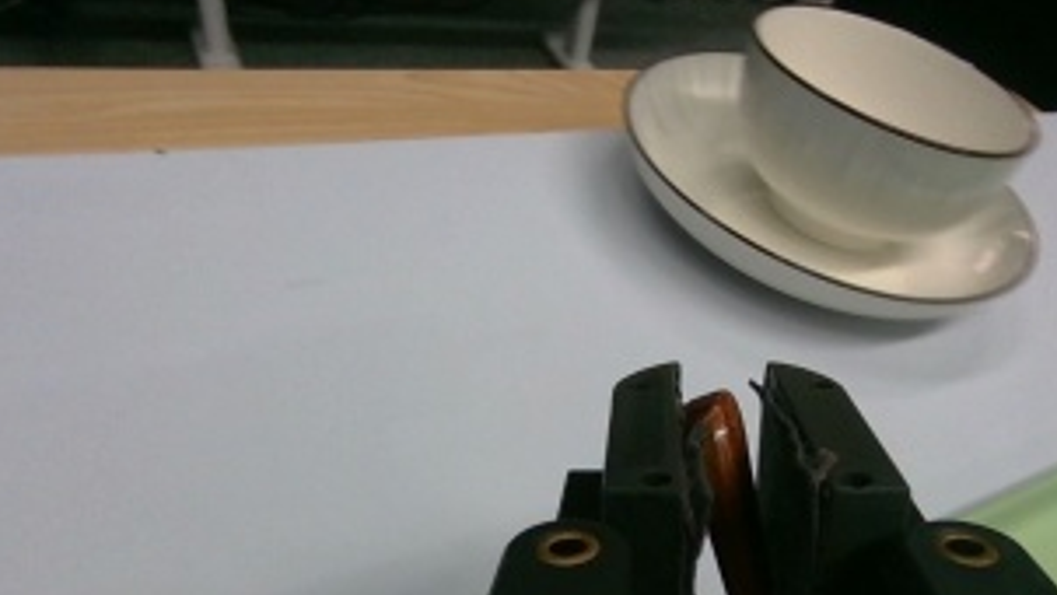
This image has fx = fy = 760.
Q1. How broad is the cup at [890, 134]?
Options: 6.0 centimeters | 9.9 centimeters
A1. 9.9 centimeters

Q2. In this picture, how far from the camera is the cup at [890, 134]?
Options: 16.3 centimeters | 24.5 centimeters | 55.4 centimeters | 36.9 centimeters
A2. 24.5 centimeters

